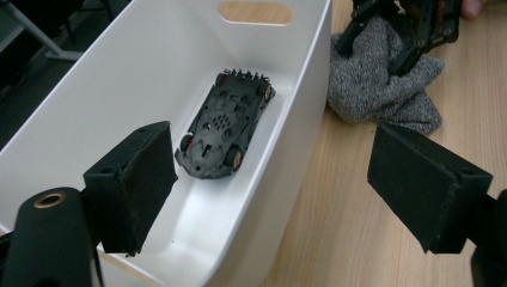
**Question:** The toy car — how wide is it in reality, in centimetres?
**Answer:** Approx. 6.7 cm.

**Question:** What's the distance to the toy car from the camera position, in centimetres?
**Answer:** Approx. 28.6 cm.

